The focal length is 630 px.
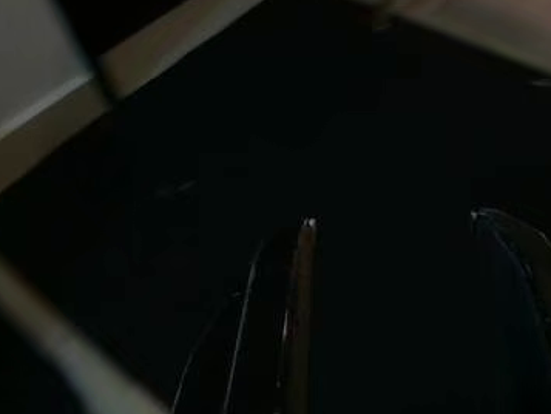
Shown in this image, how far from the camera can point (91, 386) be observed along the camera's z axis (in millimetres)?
921

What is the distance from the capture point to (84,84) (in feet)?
3.904

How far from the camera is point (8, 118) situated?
1130 mm

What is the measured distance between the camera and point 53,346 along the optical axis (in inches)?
38.21

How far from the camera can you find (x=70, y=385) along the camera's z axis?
932 millimetres

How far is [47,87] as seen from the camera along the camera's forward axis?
1152 mm

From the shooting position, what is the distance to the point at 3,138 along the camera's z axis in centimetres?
113.0
